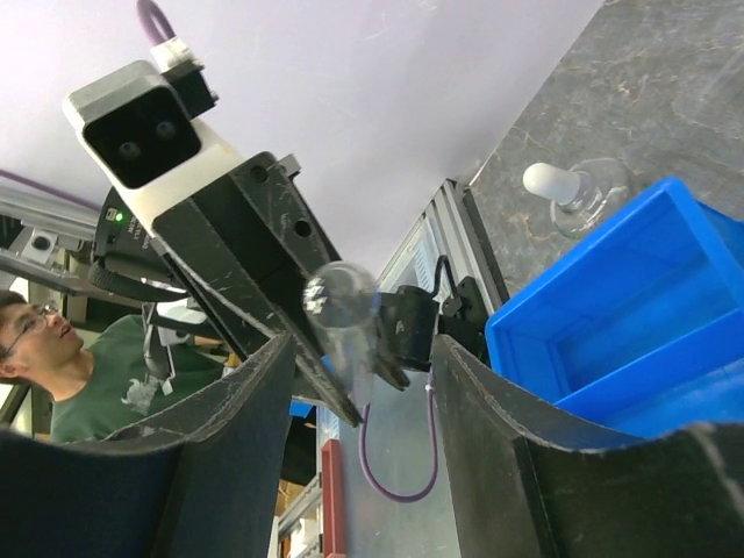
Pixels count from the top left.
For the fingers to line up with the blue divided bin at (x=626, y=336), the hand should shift 217 mm right.
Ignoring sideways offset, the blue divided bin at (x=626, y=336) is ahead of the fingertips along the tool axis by 126 mm.
